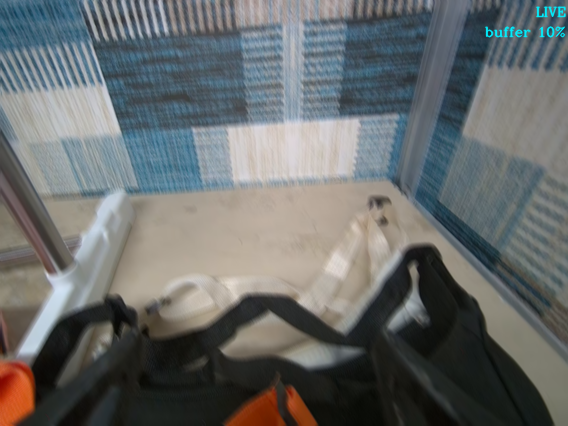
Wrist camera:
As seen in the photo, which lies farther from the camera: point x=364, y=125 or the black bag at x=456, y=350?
point x=364, y=125

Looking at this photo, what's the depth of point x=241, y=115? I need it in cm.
~45.2cm

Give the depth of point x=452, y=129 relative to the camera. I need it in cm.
~41.3cm

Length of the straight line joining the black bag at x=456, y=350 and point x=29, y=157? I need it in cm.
~72.5cm

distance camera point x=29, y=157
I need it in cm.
~44.3cm

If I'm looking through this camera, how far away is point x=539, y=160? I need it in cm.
~29.5cm

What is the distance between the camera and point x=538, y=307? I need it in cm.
~30.8cm

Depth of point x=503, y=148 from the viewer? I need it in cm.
~33.4cm

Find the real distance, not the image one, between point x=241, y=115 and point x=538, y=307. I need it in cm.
~48.3cm

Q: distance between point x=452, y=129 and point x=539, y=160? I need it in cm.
~13.8cm

